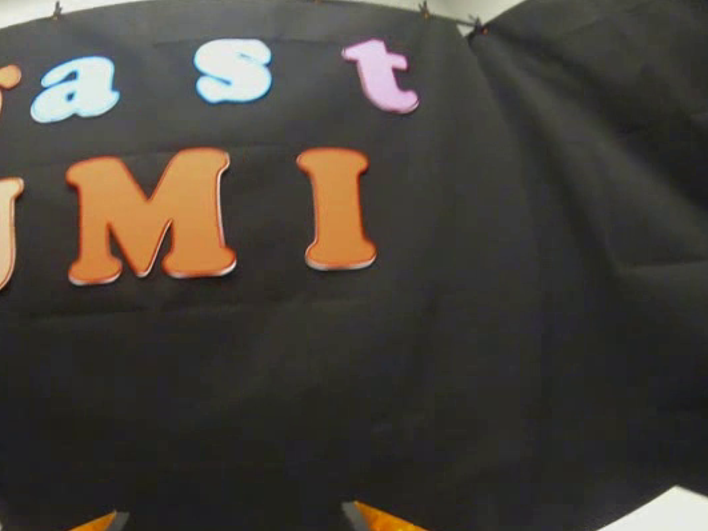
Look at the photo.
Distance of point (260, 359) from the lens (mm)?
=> 940
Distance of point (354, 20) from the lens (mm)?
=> 1191
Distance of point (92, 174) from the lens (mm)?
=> 875
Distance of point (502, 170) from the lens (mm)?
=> 1155
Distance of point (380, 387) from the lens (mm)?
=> 1011
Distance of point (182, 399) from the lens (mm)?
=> 883
